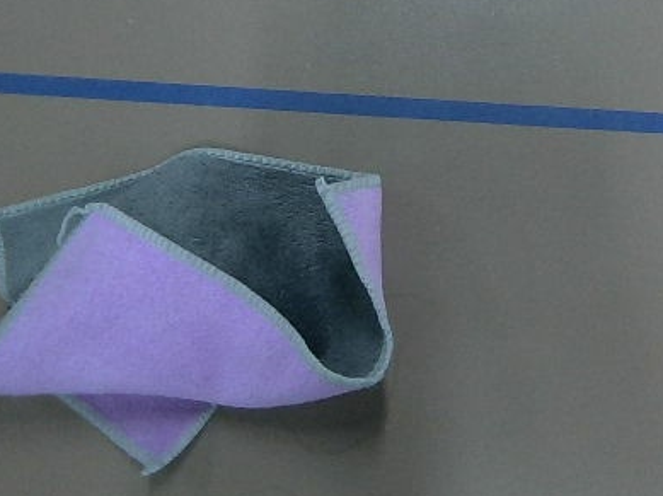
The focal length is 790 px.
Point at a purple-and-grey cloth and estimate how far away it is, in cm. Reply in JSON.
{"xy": [193, 285], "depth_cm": 32.5}
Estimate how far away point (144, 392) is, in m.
0.336
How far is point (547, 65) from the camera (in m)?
0.386
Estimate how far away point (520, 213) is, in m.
0.374
